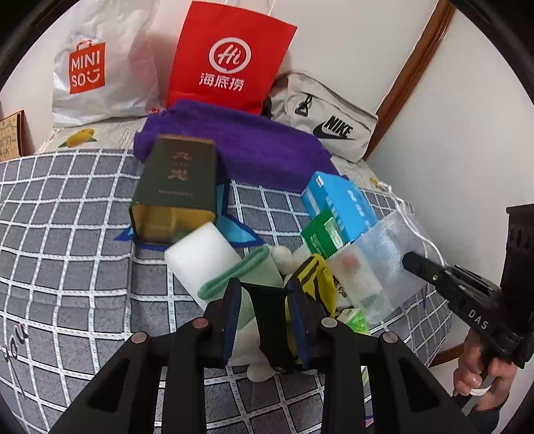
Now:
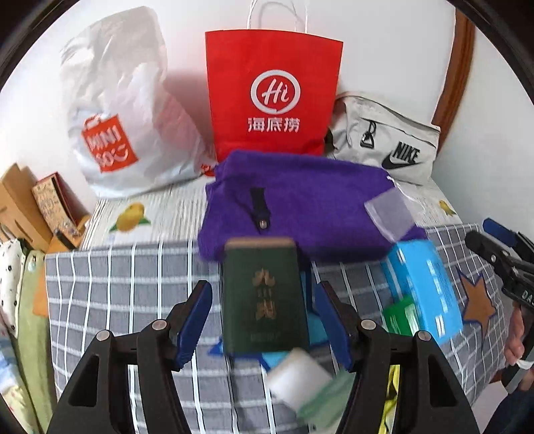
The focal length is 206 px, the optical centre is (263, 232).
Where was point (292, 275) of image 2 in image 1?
[209, 159]
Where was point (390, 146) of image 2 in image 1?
[323, 118]
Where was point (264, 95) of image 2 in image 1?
[219, 56]
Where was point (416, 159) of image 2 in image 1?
[348, 135]
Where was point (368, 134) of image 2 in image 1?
[304, 104]
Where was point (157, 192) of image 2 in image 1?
[108, 122]
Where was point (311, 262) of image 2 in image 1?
[231, 180]
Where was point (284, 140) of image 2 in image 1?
[228, 97]
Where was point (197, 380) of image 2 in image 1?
[98, 263]
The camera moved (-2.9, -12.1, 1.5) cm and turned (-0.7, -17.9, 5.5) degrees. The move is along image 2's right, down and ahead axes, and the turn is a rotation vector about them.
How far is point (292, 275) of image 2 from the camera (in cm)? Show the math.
Same point in image 1: (209, 159)
Lens distortion: small
Corrected for the turn = (209, 159) rotated by (0.7, 17.9, -5.5) degrees = (268, 161)
Disparity in y = 161 - 275 = -114 px
Pixels from centre = 161 - 232 = -71 px
Depth = (focal length * move down - pixels from centre * move ahead) / disparity = (206 * (-12.1) - (-71) * 1.5) / (-114) = (-2492.6 - (-106.5)) / (-114) = -2386.1 / (-114) = 20.9 cm
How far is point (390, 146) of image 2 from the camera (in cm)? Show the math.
Same point in image 1: (323, 118)
Lens distortion: too large to triangulate
Estimated depth ~ 35.9 cm
